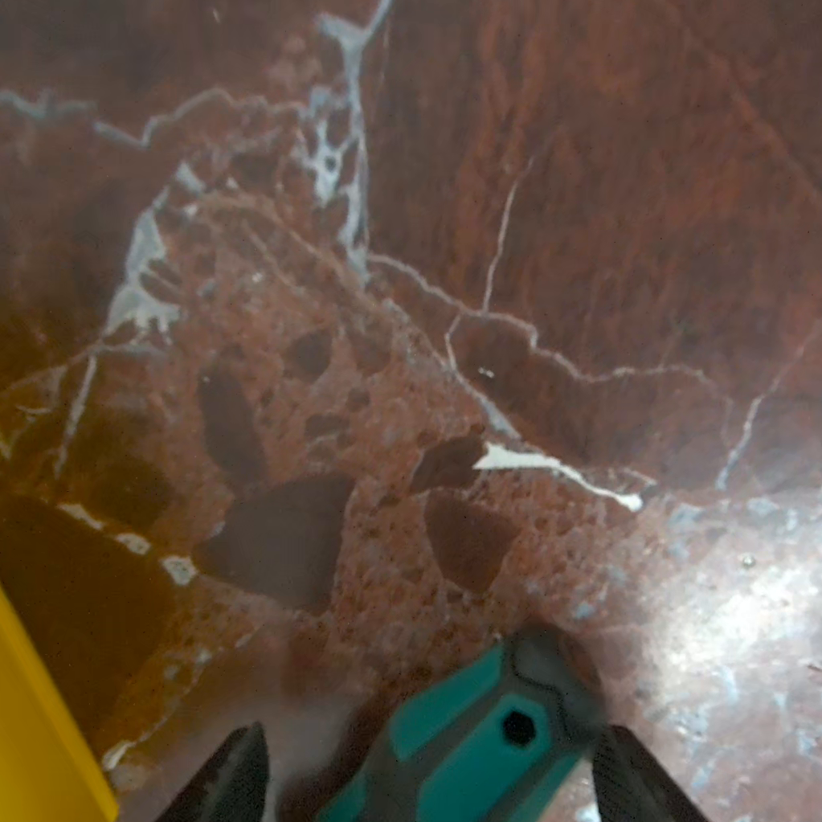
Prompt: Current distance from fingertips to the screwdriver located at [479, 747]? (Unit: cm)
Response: 1.5 cm away.

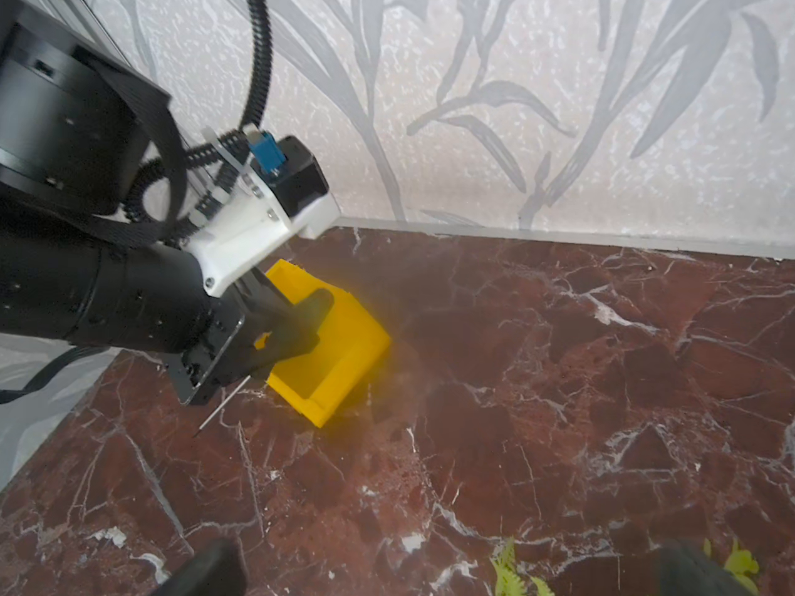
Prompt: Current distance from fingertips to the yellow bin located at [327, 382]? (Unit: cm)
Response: 38.0 cm away.

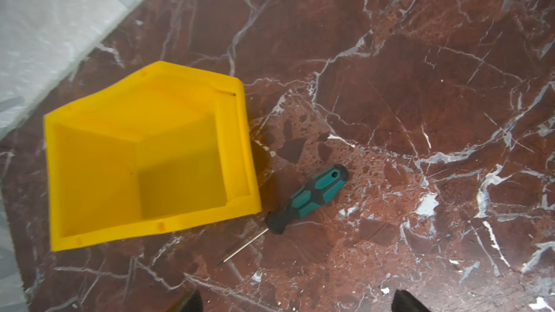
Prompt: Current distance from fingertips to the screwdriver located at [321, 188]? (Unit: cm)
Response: 9.8 cm away.

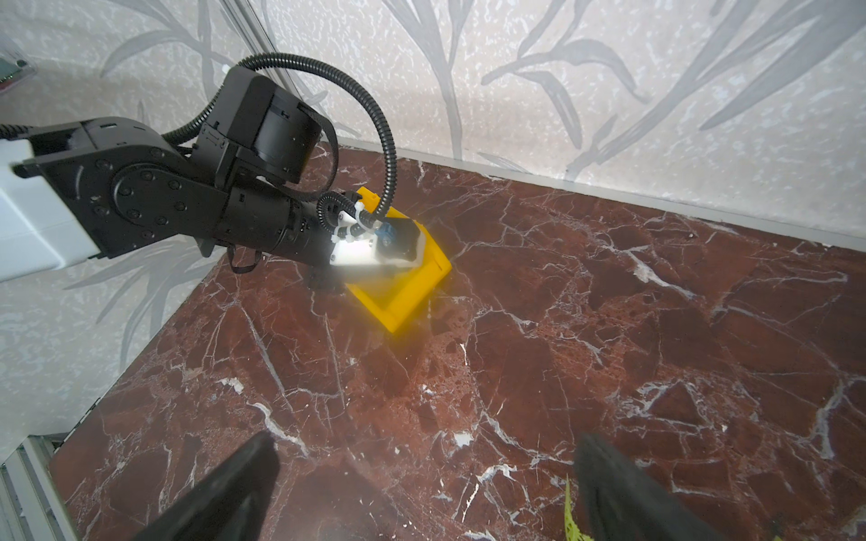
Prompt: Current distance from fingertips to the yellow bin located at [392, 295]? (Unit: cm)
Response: 31.4 cm away.

